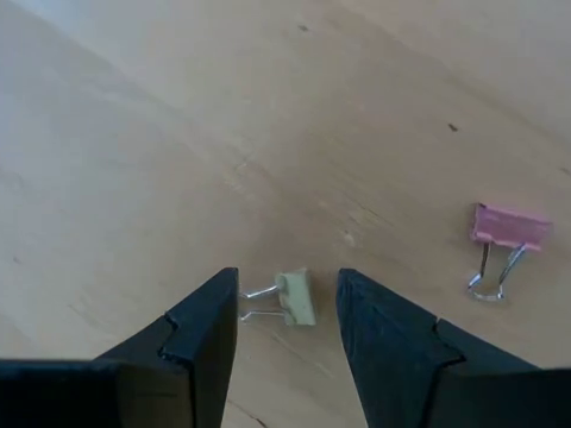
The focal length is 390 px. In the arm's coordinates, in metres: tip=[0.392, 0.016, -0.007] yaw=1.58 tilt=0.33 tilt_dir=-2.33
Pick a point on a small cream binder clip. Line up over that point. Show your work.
Small cream binder clip: pixel (294, 296)
Going straight down, the gripper lands at: (289, 286)
Offset right in the picture: about 0.002 m
Offset up in the picture: about -0.003 m
Picture right, in the arm's axes = (cos(yaw), sin(yaw)) = (cos(1.58), sin(1.58)) = (-0.009, 1.000)
Picture up, in the arm's axes = (-sin(yaw), cos(yaw)) = (-1.000, -0.009)
Move = offset right * picture right + offset up * picture up = 0.002 * (-0.009, 1.000) + (-0.003) * (-1.000, -0.009) = (0.003, 0.002) m
New position = tip + move = (0.392, 0.016) + (0.003, 0.002) = (0.395, 0.018) m
Length of the move = sqrt(0.003^2 + 0.002^2) = 0.004 m
Lined up already (within 0.02 m)? 0.004 < 0.02, so yes
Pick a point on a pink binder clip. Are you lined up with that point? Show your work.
Pink binder clip: pixel (508, 228)
Going straight down, the gripper lands at: (289, 286)
Offset right in the picture: about 0.055 m
Offset up in the picture: about 0.017 m
Picture right, in the arm's axes = (cos(yaw), sin(yaw)) = (cos(1.58), sin(1.58)) = (-0.009, 1.000)
Picture up, in the arm's axes = (-sin(yaw), cos(yaw)) = (-1.000, -0.009)
Move = offset right * picture right + offset up * picture up = 0.055 * (-0.009, 1.000) + 0.017 * (-1.000, -0.009) = (-0.017, 0.055) m
New position = tip + move = (0.392, 0.016) + (-0.017, 0.055) = (0.375, 0.071) m
Length of the move = sqrt((-0.017)^2 + 0.055^2) = 0.058 m
Lined up (within 0.02 m)? 0.058 >= 0.02, so no
